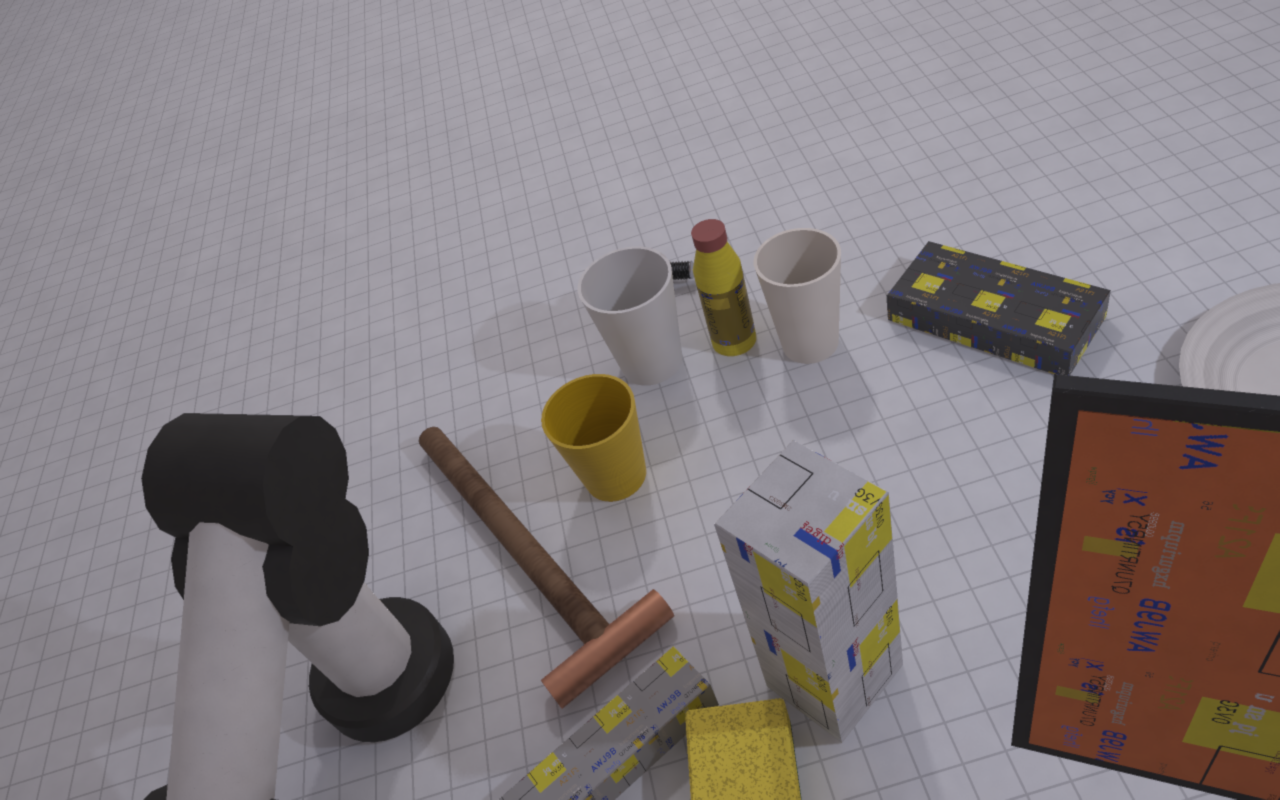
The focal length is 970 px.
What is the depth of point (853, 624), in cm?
58.5
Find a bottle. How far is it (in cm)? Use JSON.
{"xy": [722, 290], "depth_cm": 86.7}
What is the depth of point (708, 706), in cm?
69.8
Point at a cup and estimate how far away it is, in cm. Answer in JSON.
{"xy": [642, 326], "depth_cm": 86.1}
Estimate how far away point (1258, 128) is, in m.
0.963
